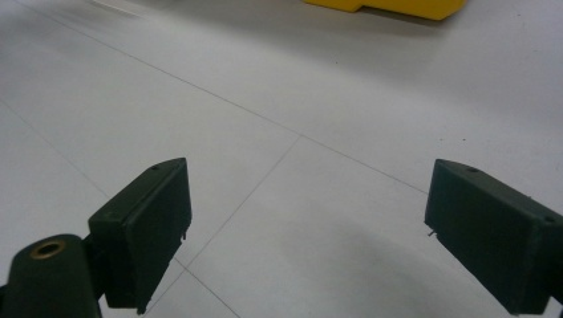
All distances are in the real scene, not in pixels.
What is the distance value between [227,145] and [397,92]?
0.364ft

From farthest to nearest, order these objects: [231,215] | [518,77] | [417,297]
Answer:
1. [518,77]
2. [231,215]
3. [417,297]

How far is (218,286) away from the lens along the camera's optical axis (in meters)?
0.126

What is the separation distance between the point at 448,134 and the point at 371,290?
96 mm

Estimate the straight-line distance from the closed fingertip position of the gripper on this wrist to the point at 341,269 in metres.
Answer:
0.046

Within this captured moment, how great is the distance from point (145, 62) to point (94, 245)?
8.38 inches

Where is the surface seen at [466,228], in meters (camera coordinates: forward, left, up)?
(0.069, -0.044, -0.017)

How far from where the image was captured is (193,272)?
13.1 centimetres

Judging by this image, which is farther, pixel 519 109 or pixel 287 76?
pixel 287 76

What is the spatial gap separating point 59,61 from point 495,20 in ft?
1.184

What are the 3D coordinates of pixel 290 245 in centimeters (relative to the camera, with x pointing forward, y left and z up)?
(13.3, -0.4, -4.0)

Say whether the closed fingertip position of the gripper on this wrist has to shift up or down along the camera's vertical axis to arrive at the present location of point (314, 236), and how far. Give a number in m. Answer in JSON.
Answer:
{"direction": "down", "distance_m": 0.030}

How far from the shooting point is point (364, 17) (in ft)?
0.769

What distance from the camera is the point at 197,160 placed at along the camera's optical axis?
0.556ft

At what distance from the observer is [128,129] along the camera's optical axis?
19.4 centimetres

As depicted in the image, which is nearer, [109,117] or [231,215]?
[231,215]

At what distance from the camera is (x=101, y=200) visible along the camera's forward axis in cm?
16.2

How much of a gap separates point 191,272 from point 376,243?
0.084 meters

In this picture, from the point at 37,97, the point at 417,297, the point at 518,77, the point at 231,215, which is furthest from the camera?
the point at 37,97

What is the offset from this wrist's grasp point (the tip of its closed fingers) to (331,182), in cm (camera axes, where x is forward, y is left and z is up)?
(3.7, -1.7, -0.6)

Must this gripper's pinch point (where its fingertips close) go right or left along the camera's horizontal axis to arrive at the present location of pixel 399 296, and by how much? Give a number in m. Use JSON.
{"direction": "right", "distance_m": 0.038}

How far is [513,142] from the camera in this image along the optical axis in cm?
14.9

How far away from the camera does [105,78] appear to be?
23.2cm

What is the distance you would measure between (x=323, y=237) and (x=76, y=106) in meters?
0.207

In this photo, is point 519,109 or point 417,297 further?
point 519,109

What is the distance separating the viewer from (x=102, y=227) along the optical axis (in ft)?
0.205

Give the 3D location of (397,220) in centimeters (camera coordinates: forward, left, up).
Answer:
(13.3, -5.4, -2.9)
